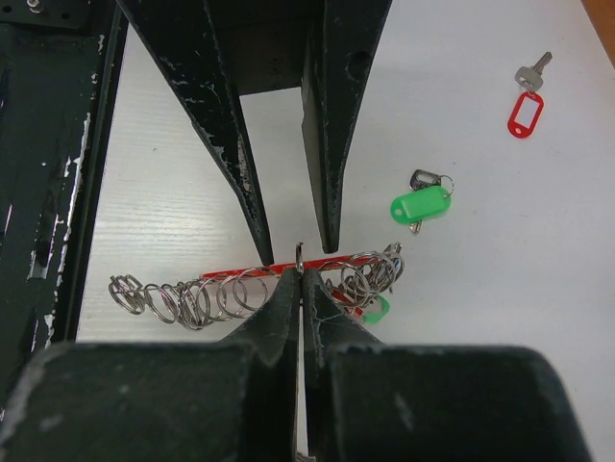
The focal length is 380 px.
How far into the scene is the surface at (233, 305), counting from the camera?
24.4 cm
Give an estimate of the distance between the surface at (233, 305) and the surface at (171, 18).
18.3 cm
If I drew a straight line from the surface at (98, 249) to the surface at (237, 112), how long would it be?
18.3 cm
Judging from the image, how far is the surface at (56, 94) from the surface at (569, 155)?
41.3 cm
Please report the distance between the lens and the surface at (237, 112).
11.8 cm
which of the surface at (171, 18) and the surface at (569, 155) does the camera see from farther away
The surface at (569, 155)
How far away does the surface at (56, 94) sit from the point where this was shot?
26.9 cm
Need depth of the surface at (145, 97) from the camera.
28.2 cm
